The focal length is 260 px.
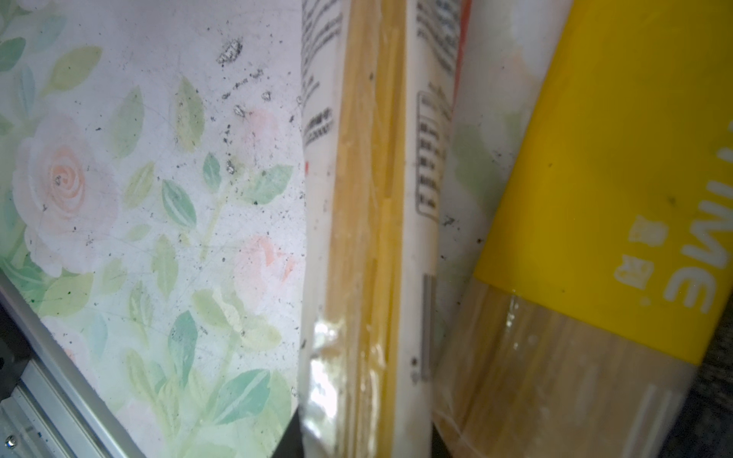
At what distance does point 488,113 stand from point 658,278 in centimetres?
8.8

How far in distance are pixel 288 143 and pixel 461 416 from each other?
154mm

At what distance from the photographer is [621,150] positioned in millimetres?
89

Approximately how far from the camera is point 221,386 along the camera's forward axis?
167mm

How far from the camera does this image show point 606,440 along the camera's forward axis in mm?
88

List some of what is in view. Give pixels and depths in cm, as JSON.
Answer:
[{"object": "yellow bag", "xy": [615, 159], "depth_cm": 8.9}]

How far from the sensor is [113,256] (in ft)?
0.61

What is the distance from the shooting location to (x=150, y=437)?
0.18 meters

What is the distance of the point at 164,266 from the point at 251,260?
0.07 m

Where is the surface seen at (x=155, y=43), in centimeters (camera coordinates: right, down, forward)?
(-13.5, -12.3, 17.1)

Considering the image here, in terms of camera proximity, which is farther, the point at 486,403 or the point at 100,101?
the point at 100,101

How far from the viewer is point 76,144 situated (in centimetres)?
19.0

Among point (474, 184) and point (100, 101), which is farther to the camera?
point (100, 101)

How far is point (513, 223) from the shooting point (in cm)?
10.3

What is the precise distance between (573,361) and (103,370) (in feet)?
0.95

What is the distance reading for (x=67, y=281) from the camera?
19.7cm

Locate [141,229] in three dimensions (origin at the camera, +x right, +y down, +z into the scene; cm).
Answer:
(-15.1, -0.9, 17.8)

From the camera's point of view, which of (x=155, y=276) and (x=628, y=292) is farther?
(x=155, y=276)
